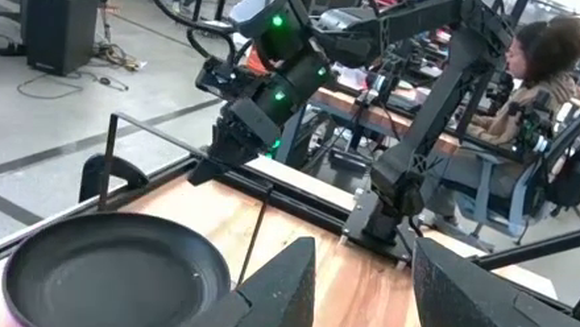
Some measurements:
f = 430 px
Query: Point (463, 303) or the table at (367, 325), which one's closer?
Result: point (463, 303)
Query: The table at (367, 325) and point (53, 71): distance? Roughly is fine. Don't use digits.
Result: three thousand three hundred eighty-six millimetres
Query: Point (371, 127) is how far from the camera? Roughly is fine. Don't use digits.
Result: one thousand seven hundred twenty-six millimetres
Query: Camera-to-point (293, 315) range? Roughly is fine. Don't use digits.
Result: seventy-one millimetres
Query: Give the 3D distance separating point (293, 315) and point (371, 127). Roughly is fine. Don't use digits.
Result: one thousand six hundred ninety-seven millimetres
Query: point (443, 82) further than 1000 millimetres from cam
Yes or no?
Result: no
